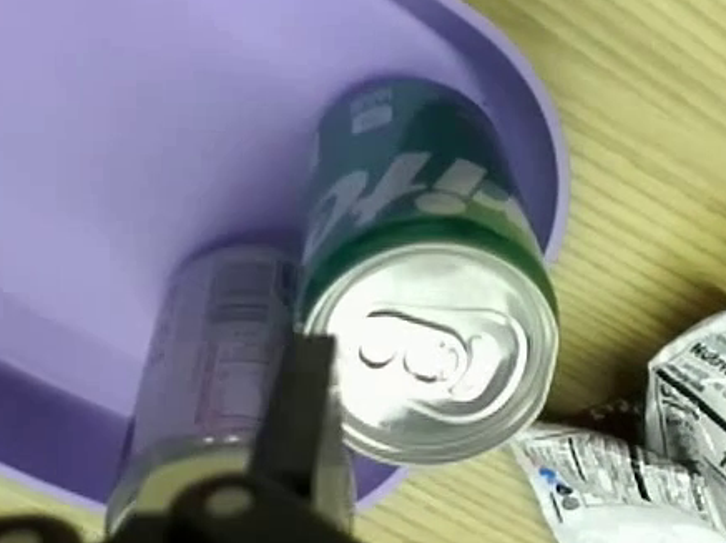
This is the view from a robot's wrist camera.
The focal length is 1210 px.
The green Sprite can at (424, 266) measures 5.2 cm across.
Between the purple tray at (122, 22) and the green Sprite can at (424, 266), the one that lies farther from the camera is the purple tray.
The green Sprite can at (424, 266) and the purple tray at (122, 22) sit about 13.0 cm from each other.
